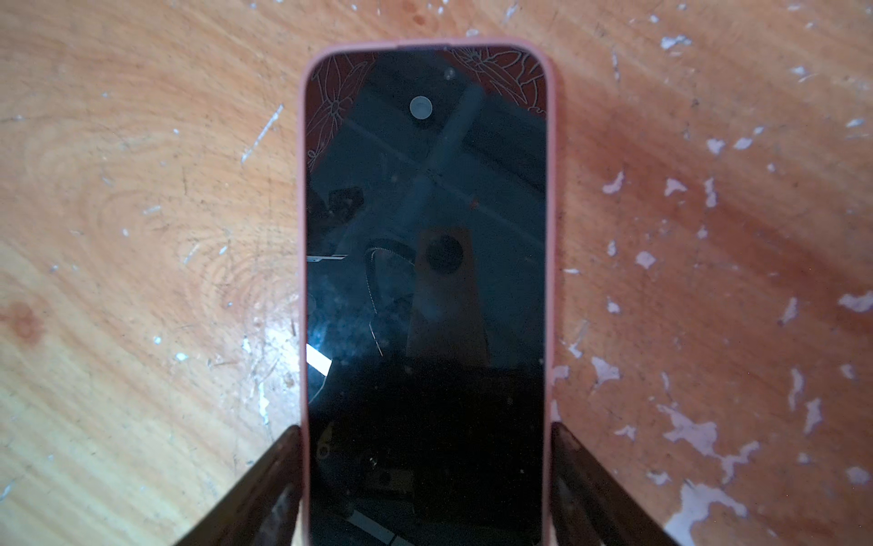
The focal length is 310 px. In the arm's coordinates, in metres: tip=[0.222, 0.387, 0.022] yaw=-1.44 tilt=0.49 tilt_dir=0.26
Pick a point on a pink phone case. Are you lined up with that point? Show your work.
Pink phone case: at (302, 233)
Going straight down, the gripper lands at: (429, 440)
Error right in the image ≈ -0.041 m
Error up in the image ≈ 0.061 m
Image right, in the arm's axes = (cos(yaw), sin(yaw)) = (cos(-1.44), sin(-1.44)) = (0.130, -0.991)
Image up, in the arm's axes = (-sin(yaw), cos(yaw)) = (0.991, 0.130)
Move = error right × image right + error up × image up = -0.041 × (0.130, -0.991) + 0.061 × (0.991, 0.130) = (0.055, 0.049) m
Goal = tip + move = (0.222, 0.387) + (0.055, 0.049) = (0.277, 0.436) m
Length of the move = √(0.055² + 0.049²) = 0.074 m
Lined up (within 0.02 m)? 0.074 ≥ 0.02, so no
